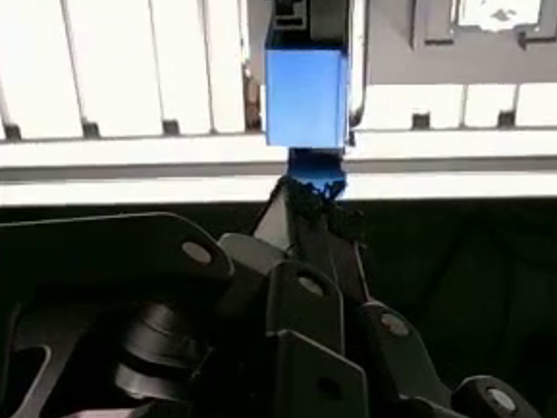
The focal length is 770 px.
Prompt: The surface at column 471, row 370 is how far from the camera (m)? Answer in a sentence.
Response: The surface at column 471, row 370 is at a depth of 1.448 m.

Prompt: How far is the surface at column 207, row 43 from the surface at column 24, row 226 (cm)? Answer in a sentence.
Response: The direct distance between the surface at column 207, row 43 and the surface at column 24, row 226 works out to 26.8 cm.

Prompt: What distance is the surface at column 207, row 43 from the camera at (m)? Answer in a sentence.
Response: In camera coordinates, the surface at column 207, row 43 has a depth of 0.356 m.

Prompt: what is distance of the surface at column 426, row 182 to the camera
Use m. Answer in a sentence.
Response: The surface at column 426, row 182 is at a depth of 0.383 m.

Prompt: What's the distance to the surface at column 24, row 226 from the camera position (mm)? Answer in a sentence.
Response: The surface at column 24, row 226 appears at a camera distance of 99 mm.

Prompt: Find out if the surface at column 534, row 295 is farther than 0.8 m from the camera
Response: Yes.

